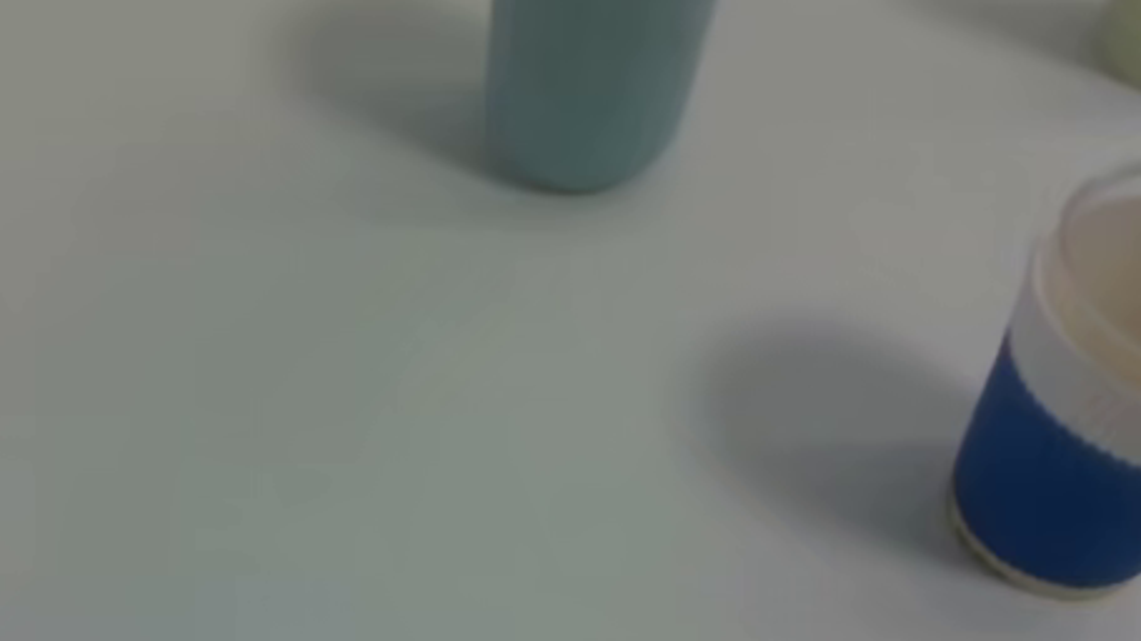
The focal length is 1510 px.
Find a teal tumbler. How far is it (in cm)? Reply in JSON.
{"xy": [601, 16], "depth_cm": 39.8}
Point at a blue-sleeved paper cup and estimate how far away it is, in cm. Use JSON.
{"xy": [1052, 492], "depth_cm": 33.9}
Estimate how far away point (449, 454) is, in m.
0.40
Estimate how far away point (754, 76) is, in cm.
50.2
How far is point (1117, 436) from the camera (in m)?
0.31
